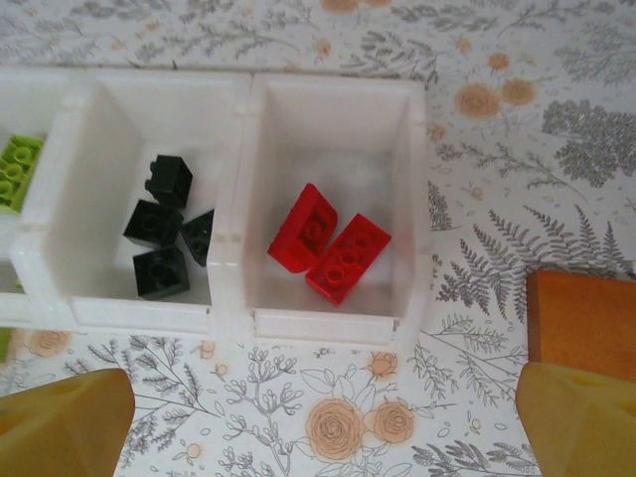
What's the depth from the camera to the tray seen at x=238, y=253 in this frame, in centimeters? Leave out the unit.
22.7

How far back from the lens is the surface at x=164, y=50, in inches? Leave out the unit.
15.1

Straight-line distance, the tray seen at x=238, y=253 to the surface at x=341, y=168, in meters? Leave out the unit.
0.141

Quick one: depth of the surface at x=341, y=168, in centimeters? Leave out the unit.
33.2

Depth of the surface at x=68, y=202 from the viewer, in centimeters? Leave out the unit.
25.0

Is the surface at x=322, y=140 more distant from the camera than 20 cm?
yes

